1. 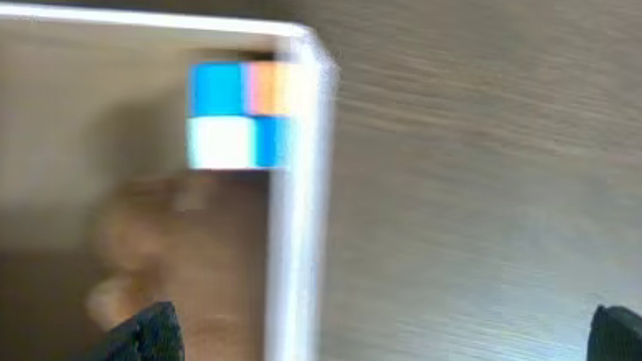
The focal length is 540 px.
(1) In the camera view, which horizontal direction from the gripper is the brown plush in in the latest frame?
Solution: left
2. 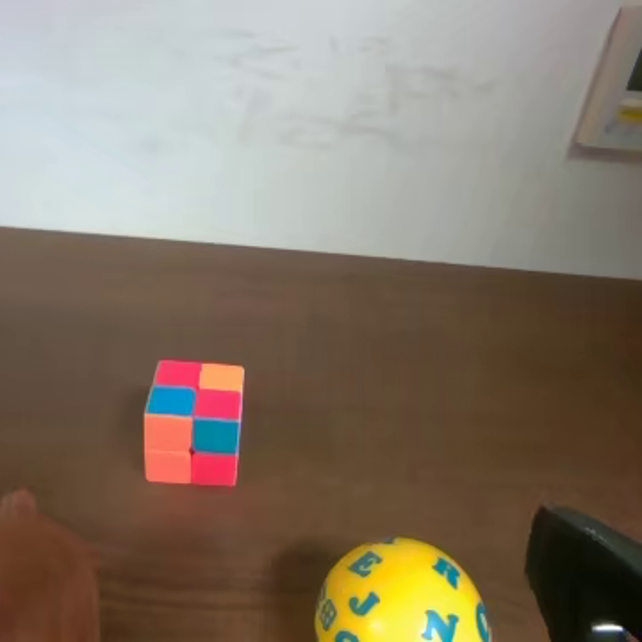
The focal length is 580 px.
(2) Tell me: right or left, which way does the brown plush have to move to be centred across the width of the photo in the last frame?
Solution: right
